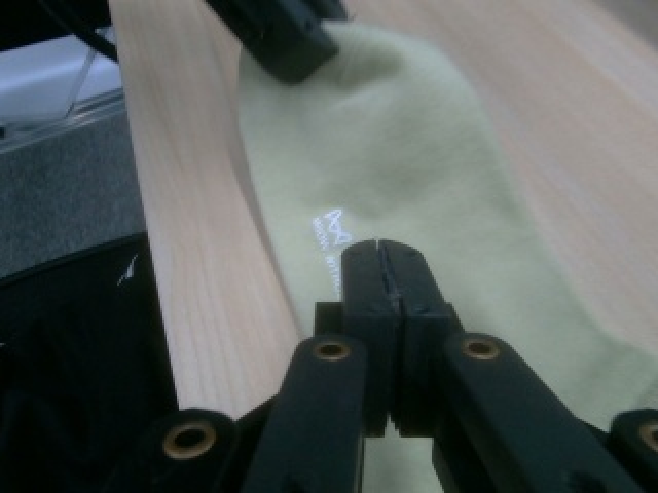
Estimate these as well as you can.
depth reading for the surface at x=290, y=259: 146 mm
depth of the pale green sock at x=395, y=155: 150 mm
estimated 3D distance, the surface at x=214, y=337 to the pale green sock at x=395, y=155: 83 mm
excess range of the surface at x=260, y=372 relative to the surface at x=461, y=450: 69 mm
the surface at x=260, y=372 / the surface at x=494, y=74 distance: 152 mm
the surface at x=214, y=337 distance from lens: 137 mm
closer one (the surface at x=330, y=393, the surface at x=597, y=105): the surface at x=330, y=393
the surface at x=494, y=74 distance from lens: 187 mm
